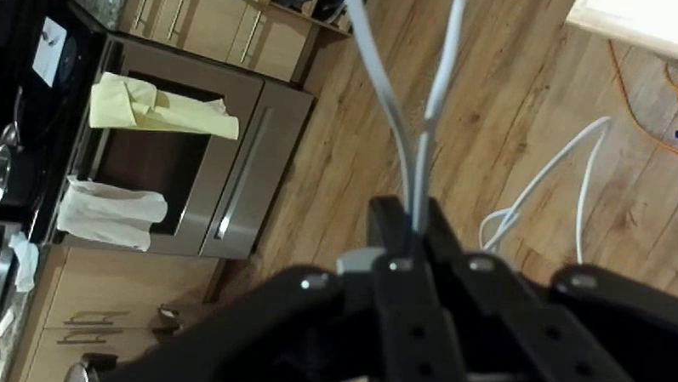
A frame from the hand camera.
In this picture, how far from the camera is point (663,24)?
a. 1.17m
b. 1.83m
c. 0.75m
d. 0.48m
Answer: c. 0.75m
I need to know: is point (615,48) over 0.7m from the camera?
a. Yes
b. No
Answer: a. Yes
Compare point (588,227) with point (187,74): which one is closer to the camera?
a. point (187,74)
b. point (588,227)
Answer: b. point (588,227)
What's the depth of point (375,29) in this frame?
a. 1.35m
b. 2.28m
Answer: b. 2.28m
